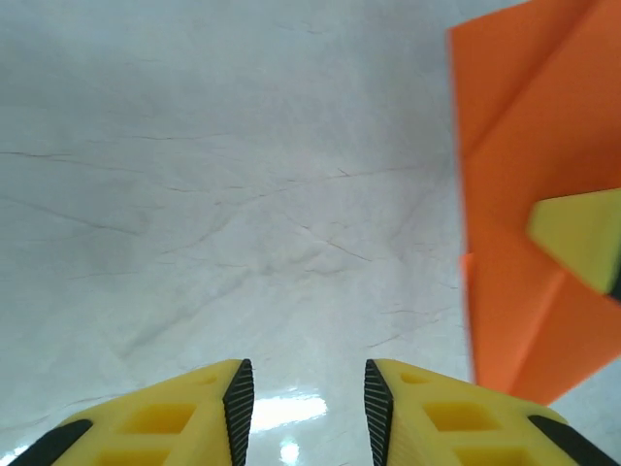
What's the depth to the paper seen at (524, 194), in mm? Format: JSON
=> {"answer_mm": 155}
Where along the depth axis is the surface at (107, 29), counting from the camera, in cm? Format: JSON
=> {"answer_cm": 16.0}
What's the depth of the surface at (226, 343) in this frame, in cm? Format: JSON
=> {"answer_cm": 18.0}
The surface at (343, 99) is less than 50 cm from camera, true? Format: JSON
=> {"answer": true}
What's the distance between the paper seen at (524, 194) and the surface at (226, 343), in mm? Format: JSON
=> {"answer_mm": 146}
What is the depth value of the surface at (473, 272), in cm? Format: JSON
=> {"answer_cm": 16.8}
